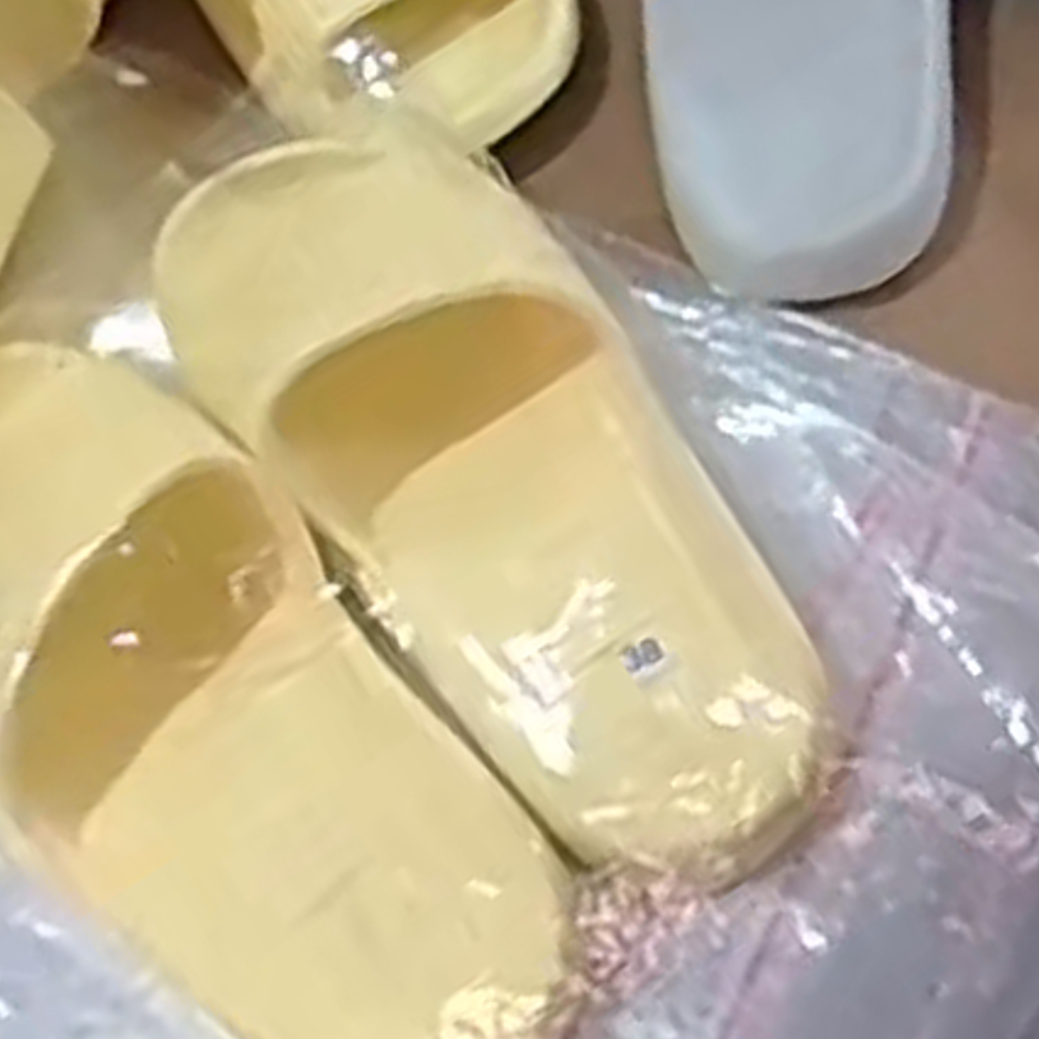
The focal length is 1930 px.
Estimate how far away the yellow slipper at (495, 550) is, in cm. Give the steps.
Edges: (241, 158), (791, 842)
True size parallel to the image plane ≈ 22.4 cm
Size in the image = √((791 − 241)² + (842 − 158)²) = 878 px
Depth = focal length × true size ÷ size in the image = 1930 × 22.4 ÷ 878 = 49.2 cm
